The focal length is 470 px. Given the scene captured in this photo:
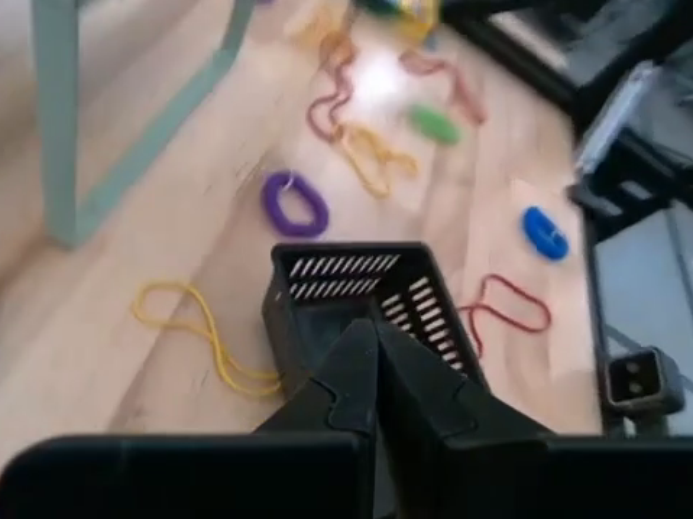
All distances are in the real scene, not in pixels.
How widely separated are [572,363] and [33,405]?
14.93 inches

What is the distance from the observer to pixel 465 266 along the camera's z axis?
1.282 ft

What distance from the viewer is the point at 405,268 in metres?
0.299

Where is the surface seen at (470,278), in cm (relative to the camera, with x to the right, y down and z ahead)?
(10.1, 1.5, 38.6)

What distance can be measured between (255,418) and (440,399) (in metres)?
0.198

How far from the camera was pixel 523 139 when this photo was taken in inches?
21.95

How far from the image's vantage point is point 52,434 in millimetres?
199

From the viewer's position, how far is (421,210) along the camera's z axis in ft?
1.315

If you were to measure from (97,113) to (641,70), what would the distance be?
621mm

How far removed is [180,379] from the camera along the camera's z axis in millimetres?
236

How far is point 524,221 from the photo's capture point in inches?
18.37

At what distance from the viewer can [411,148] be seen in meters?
0.440

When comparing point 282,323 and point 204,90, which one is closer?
point 282,323

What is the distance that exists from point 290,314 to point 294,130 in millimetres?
191

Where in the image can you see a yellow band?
(201, 331)

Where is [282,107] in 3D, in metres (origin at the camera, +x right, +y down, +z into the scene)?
(-0.052, -0.123, 0.379)

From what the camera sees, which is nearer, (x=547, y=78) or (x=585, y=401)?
(x=585, y=401)
